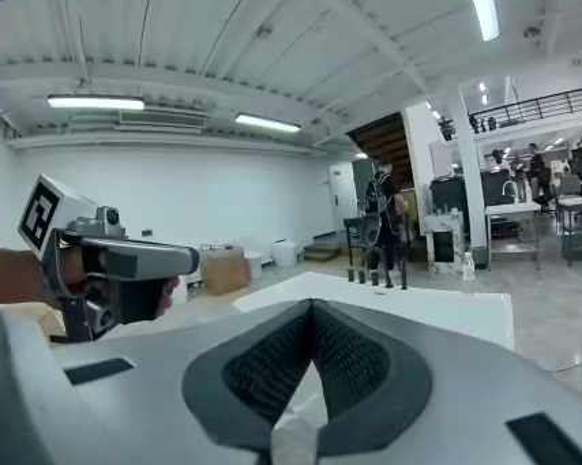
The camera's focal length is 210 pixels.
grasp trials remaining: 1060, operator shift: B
What distance is there between the bottle near (469,265) and point (337,167)?
About 16 ft apart.
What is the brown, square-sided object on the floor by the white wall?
It looks like a cardboard box.
So which is further, point (331,48) or the bottle near (469,265)?
Point (331,48) is farther.
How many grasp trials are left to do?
There are 1060 grasp trials remaining.
From this vantage point, how far off is point (495,239)?
Roughly 7 ft.
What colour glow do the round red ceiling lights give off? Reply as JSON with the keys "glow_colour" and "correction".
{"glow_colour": "white", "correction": "The ceiling lights are not round or red; they are long and straight."}
Need the farther of point (393,81) and point (480,90) from the camera.
It's point (480,90).
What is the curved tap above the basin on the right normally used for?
Running water for washing
